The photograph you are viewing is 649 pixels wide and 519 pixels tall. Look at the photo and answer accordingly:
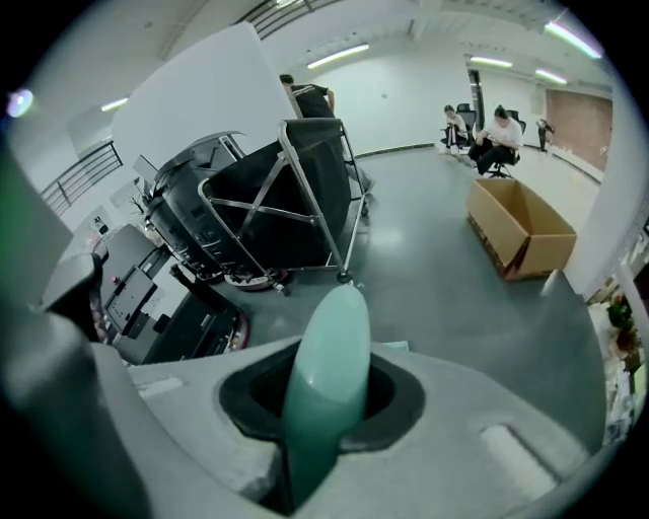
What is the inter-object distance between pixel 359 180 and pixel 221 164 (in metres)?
0.96

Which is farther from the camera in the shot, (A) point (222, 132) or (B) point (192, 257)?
(B) point (192, 257)

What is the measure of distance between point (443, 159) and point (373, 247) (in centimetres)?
237.0

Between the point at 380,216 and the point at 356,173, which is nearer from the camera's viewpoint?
the point at 356,173

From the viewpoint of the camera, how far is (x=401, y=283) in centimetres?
78.3

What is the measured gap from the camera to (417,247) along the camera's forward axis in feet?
2.97

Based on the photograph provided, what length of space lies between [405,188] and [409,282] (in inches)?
49.85

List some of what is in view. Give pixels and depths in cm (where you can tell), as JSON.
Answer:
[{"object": "black wheeled frame cart", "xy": [295, 202], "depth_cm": 50.3}, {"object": "pan", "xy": [397, 349]}, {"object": "handle", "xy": [327, 375]}]

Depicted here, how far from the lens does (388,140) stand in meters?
2.77

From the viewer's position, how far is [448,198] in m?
1.15

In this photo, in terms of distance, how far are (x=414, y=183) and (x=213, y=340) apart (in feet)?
7.36

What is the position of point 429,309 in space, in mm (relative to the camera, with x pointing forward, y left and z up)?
(631, -490, -234)

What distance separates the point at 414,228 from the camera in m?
1.03

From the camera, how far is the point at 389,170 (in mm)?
2029

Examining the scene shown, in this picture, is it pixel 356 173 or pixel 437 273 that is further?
pixel 356 173

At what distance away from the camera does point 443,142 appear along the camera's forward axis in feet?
6.62

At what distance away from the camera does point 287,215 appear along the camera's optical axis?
53.8 cm

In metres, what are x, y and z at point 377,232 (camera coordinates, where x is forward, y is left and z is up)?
(1.134, -0.395, 0.214)
